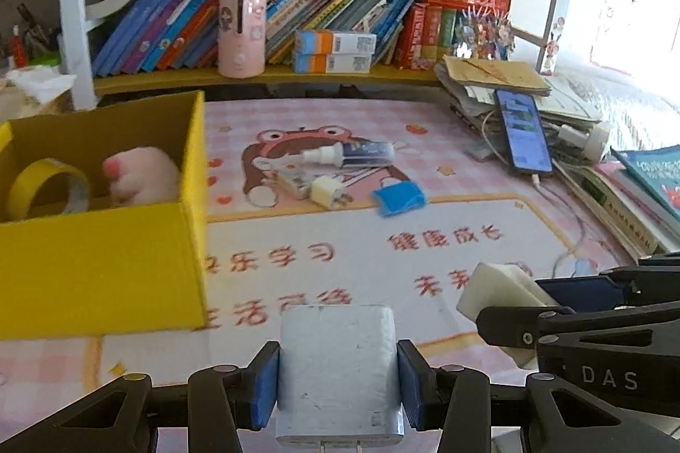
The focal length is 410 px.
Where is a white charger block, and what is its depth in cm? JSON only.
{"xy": [338, 367], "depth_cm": 13.3}
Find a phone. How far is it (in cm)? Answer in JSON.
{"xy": [524, 134], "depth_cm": 58.0}
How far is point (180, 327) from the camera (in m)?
0.305
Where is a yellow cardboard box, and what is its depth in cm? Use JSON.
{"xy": [69, 267], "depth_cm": 23.9}
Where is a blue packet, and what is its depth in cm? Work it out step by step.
Position in the image: (399, 200)
Opposite edges: (377, 204), (421, 190)
Apparent span = sqrt((421 - 377)^2 + (204 - 190)^2) = 46 px
Physical span: about 5.5 cm
Distance from the camera = focal length * physical span / apparent span = 410 * 5.5 / 46 = 49.0 cm
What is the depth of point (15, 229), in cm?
20.7
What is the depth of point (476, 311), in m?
0.197
